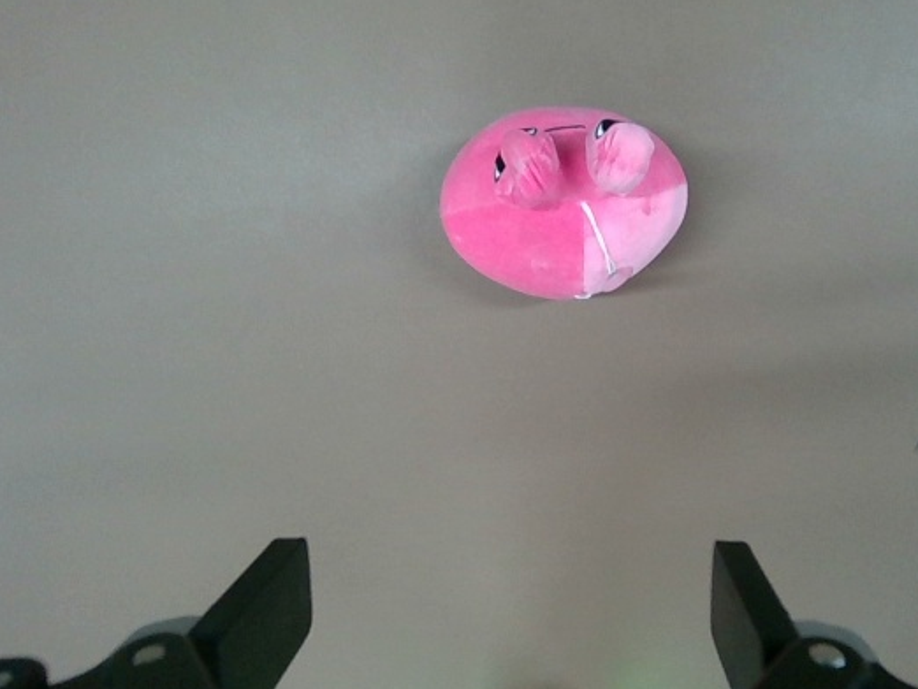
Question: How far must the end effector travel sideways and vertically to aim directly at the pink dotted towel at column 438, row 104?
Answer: Not in frame.

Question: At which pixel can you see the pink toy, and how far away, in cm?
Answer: column 563, row 204, 46 cm

